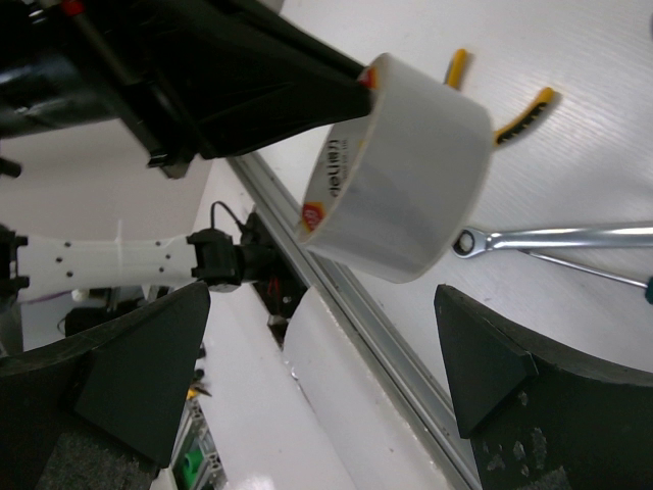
In which horizontal direction in the image should the gripper be moved to increase its clearance from the short green-handled screwdriver @ <569, 264>?
Answer:
left
To get the wrench @ <474, 242> to the horizontal middle of the wrist-camera image, which way does it need to be moved sideways?
Answer:
left
Picture the gripper moving 0.063 m forward the way it points: would its fingertips end up past the short green-handled screwdriver @ <569, 264>? Yes or no?
Answer:
no
